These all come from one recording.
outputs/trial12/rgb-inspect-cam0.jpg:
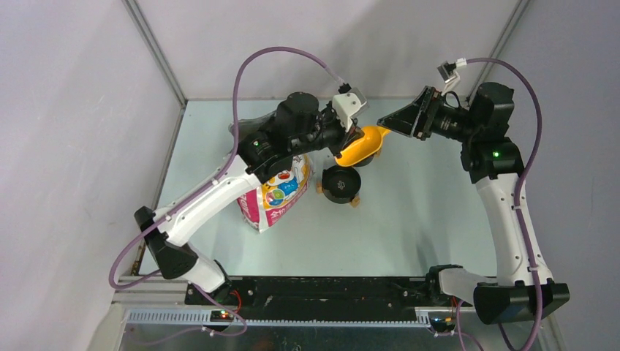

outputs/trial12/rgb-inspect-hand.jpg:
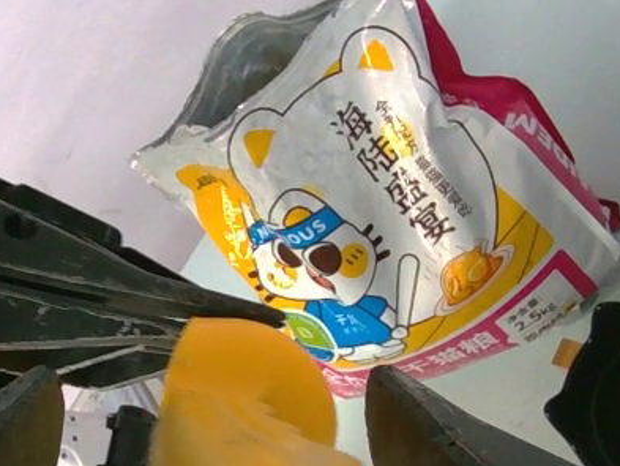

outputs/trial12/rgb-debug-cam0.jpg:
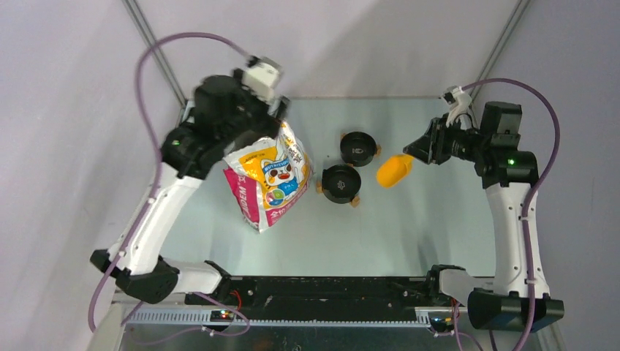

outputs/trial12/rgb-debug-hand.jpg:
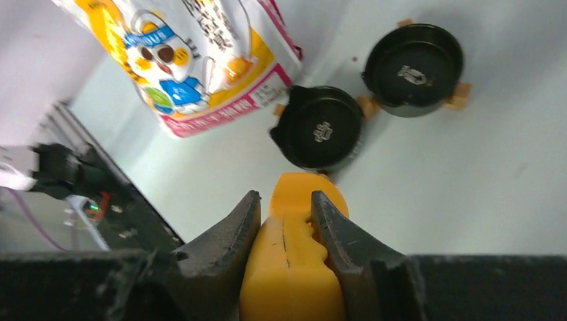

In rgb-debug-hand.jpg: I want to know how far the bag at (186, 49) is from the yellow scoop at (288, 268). 388 mm
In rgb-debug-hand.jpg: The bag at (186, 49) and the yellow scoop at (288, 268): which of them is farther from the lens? the bag
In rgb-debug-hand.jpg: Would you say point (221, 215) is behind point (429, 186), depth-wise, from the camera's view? yes
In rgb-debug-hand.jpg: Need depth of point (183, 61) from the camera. 404 mm
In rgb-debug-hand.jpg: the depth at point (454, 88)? 395 mm
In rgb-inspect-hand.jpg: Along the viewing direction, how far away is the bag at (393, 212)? 459 mm
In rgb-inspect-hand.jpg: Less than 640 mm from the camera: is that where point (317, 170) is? yes
